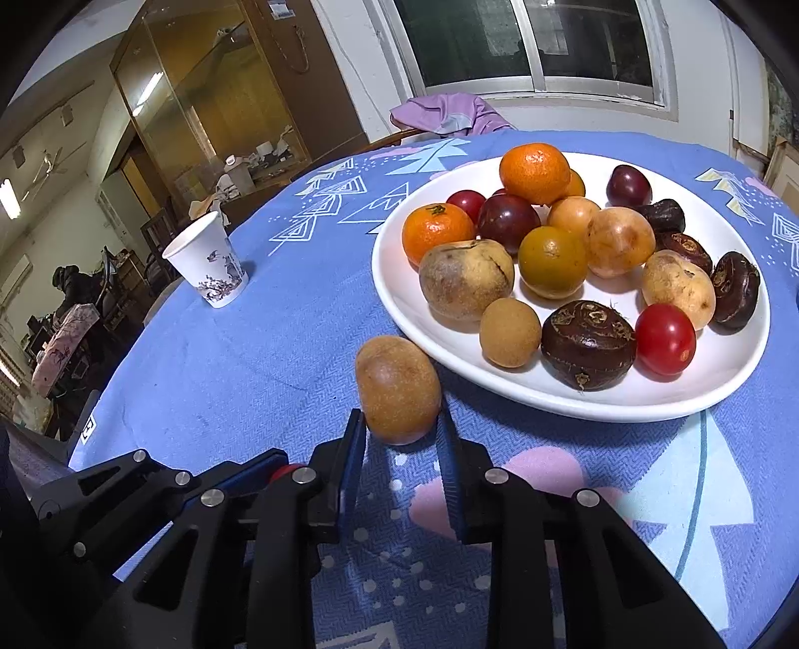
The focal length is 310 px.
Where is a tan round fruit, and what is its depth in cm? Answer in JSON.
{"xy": [509, 325], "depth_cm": 11.5}
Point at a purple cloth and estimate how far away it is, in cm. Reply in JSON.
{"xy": [459, 113], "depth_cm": 77.4}
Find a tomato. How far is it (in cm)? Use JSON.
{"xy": [664, 330], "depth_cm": 8.9}
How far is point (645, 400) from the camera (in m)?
0.092
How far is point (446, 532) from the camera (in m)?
0.103
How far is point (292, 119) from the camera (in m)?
0.839
